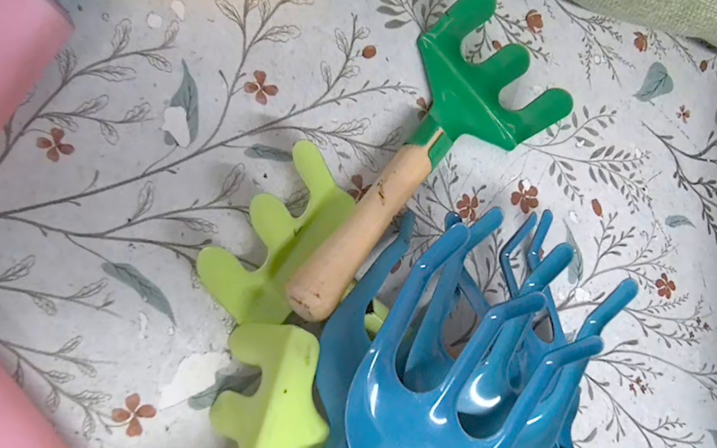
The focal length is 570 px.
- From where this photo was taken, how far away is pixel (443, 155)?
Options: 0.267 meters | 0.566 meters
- 0.267 meters
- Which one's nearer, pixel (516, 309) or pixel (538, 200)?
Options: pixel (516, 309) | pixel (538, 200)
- pixel (516, 309)
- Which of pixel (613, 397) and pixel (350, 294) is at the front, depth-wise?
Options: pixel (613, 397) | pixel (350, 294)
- pixel (350, 294)
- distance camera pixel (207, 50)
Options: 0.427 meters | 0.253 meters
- 0.253 meters
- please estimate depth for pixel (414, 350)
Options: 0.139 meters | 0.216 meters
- 0.216 meters
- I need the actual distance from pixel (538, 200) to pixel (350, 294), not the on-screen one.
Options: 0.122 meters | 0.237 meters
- 0.122 meters
